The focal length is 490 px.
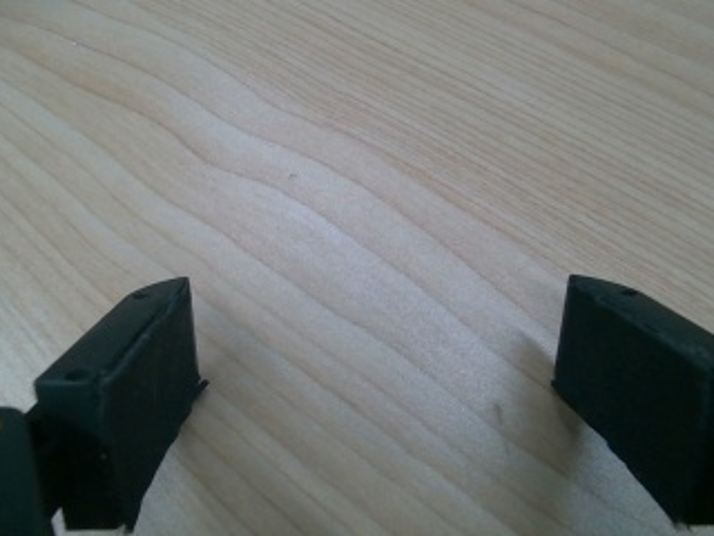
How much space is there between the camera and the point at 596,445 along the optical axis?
9.7cm

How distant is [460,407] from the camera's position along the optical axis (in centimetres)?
10.0

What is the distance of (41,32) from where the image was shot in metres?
0.154

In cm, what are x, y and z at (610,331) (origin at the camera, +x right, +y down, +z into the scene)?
(3.8, 1.0, 7.6)

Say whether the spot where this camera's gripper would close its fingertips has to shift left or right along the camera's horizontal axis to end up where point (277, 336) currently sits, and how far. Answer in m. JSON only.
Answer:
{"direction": "left", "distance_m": 0.021}

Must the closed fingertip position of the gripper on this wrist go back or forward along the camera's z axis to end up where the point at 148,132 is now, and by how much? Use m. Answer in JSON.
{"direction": "forward", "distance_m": 0.021}

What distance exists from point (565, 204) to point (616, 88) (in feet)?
0.168

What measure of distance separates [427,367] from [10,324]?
0.093m

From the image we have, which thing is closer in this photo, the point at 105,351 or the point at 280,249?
the point at 105,351

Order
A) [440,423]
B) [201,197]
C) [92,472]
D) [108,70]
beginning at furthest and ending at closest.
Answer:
[108,70]
[201,197]
[440,423]
[92,472]

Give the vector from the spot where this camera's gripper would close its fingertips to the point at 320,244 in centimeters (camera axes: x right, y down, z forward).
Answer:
(-1.2, -1.2, 0.5)

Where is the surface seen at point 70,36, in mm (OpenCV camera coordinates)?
(-94, -76, 153)

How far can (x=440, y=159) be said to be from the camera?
5.21 inches

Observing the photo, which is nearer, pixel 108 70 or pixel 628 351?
pixel 628 351

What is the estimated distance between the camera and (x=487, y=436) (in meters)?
0.097

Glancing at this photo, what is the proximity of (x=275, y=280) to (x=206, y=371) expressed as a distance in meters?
0.026

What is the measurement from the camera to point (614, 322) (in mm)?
74

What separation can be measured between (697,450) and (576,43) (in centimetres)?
13.9

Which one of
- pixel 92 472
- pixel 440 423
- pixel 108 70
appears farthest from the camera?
pixel 108 70

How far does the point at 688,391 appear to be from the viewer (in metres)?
0.063

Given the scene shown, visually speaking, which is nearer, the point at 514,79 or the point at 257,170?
the point at 257,170

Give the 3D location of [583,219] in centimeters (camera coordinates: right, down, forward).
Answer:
(5.7, -1.2, 12.5)

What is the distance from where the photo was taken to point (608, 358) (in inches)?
3.00

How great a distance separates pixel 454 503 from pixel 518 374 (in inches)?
1.17

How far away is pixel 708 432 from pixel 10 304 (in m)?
0.131

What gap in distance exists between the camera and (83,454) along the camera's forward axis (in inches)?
2.29

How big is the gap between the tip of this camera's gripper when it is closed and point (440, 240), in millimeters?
23
